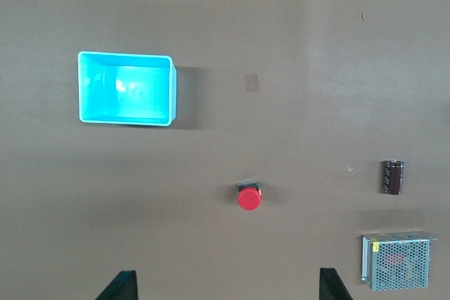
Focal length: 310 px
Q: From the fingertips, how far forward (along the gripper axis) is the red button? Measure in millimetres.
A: Roughly 344 millimeters.
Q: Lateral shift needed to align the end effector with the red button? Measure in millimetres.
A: For the red button: 10 millimeters to the right.
